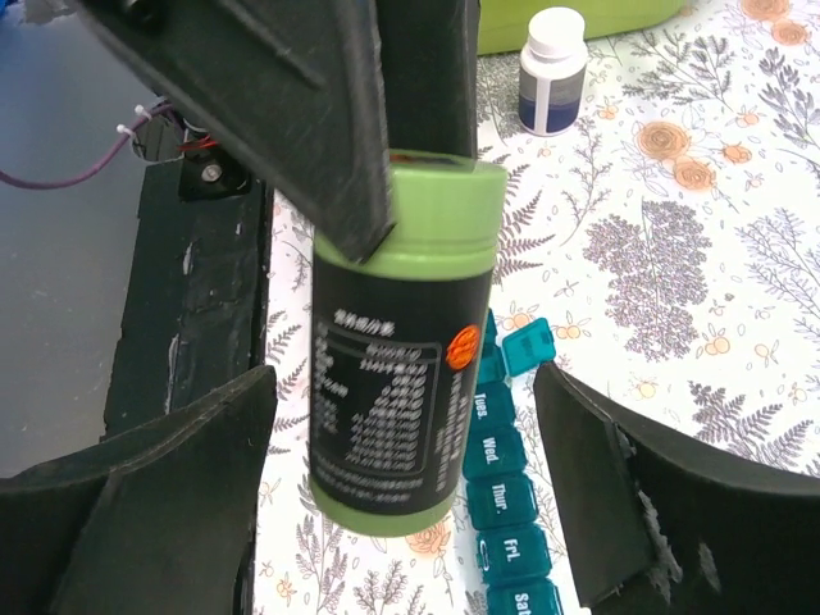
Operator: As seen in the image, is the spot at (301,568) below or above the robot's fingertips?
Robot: below
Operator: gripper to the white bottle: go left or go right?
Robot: right
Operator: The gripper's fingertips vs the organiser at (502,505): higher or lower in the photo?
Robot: higher
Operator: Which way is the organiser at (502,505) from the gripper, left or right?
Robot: right
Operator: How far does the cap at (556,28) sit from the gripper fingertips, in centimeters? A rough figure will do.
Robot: 32 centimetres
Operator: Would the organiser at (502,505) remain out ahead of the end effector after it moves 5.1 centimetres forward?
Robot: no
